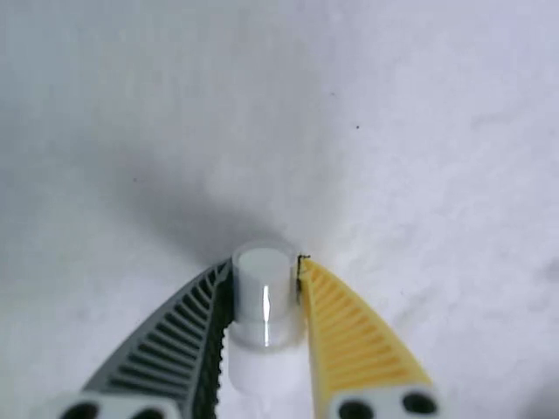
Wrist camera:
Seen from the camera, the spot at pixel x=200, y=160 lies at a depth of 11.8 centimetres.
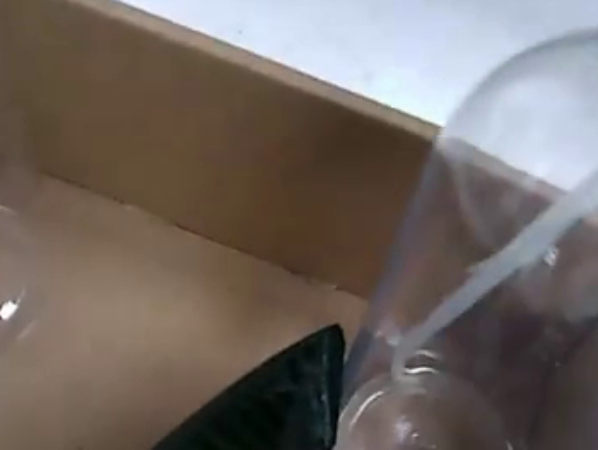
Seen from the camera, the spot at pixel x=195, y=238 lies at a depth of 19.8 centimetres.
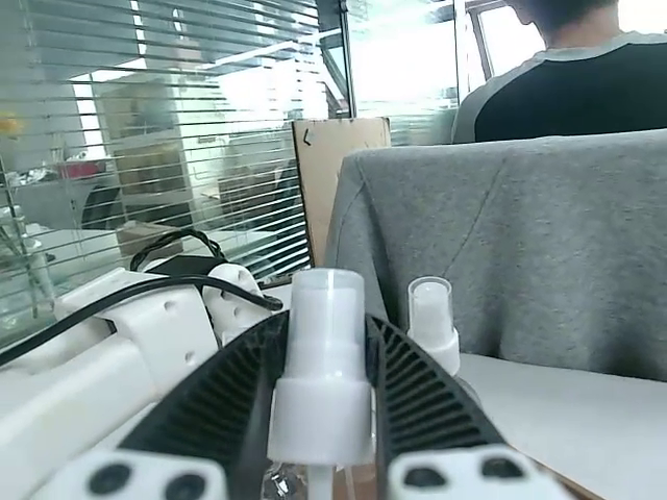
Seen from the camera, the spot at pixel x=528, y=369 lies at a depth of 41.0 centimetres.
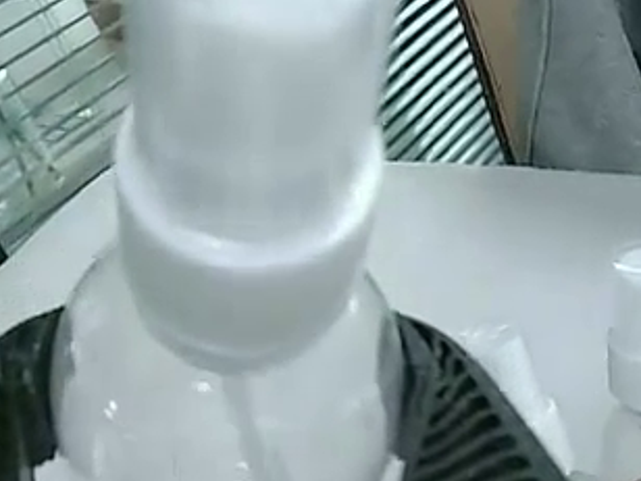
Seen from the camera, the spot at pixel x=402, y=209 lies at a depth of 61.8 centimetres.
